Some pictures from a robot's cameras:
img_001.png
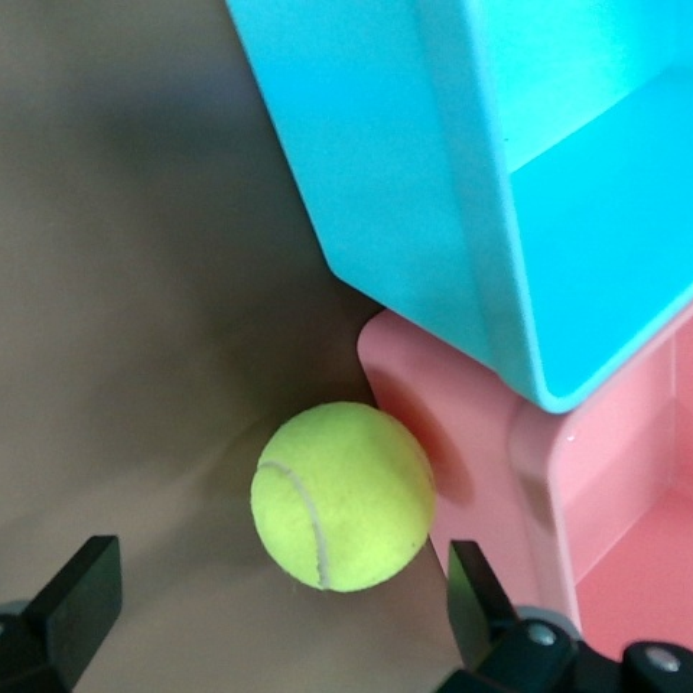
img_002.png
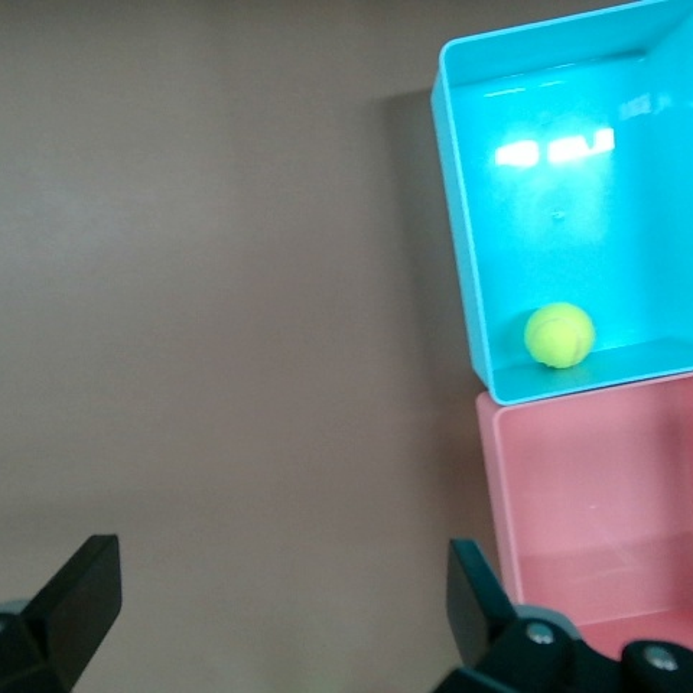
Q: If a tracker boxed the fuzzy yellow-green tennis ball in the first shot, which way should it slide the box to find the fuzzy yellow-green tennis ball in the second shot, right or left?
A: Right.
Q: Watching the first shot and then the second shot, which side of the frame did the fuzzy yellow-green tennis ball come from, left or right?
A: Left.
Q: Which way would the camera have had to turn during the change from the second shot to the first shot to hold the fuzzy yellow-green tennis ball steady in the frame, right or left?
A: Left.
